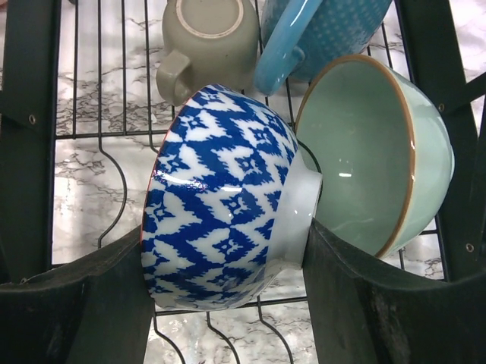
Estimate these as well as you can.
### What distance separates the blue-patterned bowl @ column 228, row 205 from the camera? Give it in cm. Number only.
10

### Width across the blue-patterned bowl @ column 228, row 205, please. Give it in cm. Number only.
7

